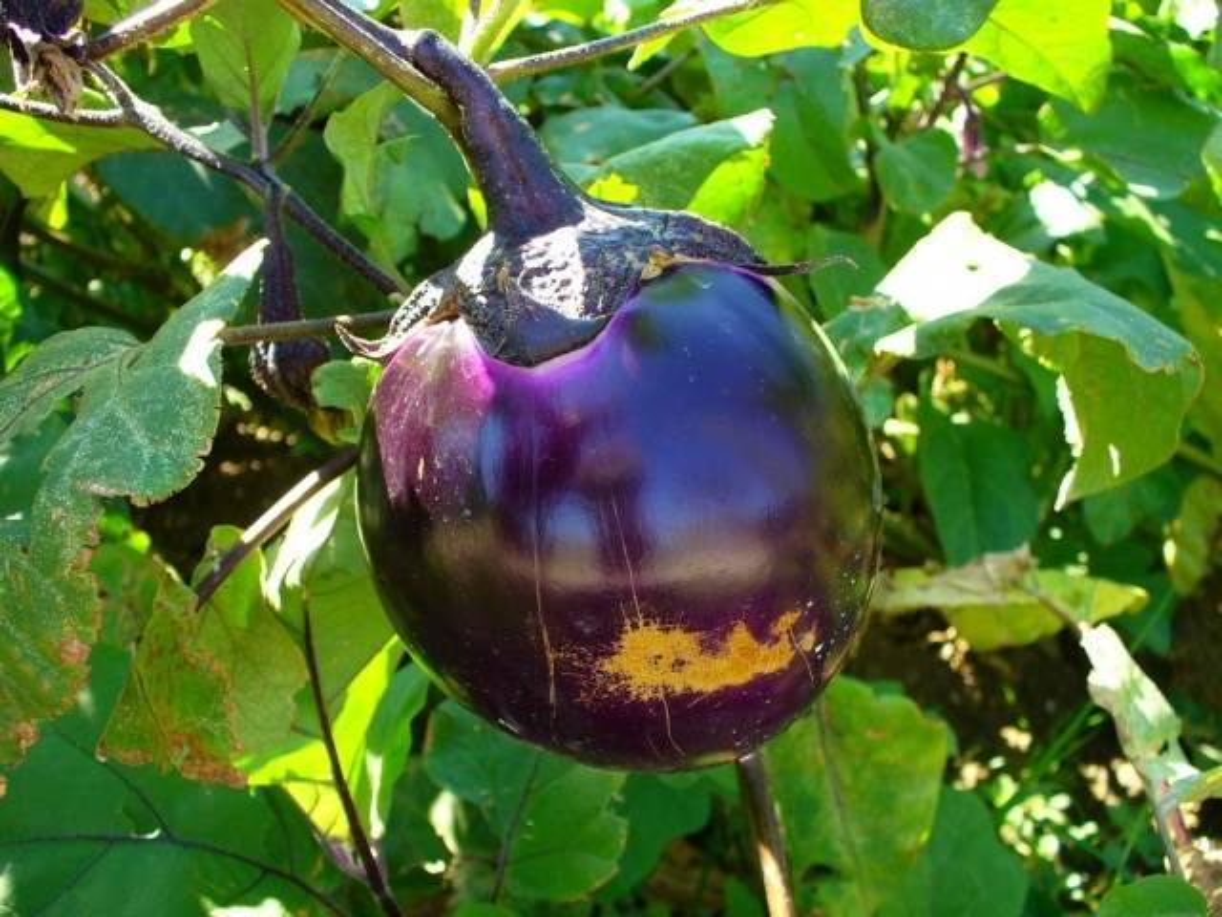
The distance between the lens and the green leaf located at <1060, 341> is 637 mm.
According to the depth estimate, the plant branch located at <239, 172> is 603 mm from the camera.
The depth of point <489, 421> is 471 mm.
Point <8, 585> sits 504 mm from the camera.
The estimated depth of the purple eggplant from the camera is 464 mm.
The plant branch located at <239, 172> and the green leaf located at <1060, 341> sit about 228 mm from each other.
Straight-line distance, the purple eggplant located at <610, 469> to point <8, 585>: 140 mm.
